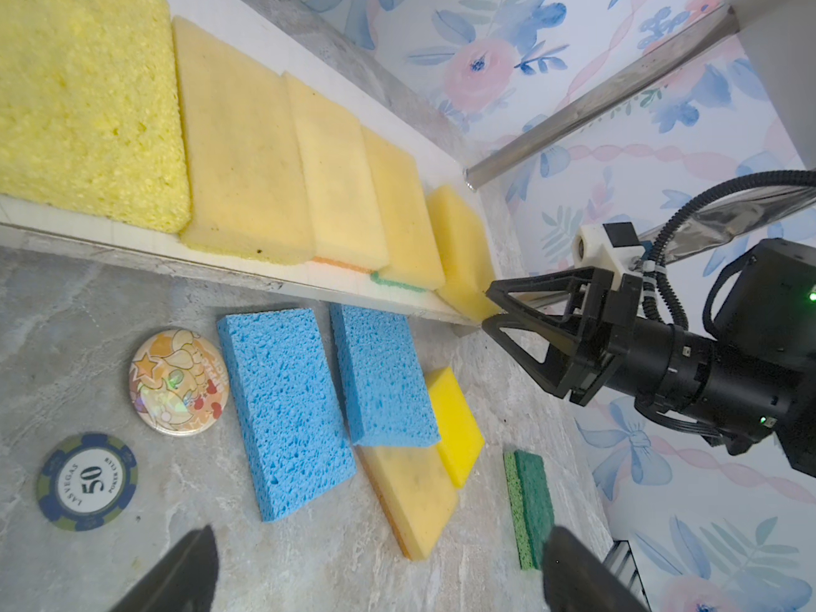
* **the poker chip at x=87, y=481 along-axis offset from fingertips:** 81mm
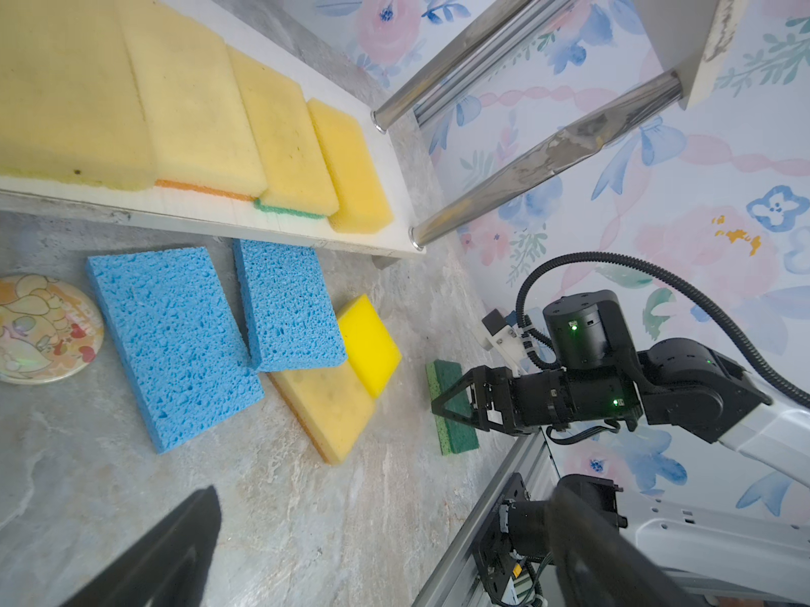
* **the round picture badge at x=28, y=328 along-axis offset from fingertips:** 99mm
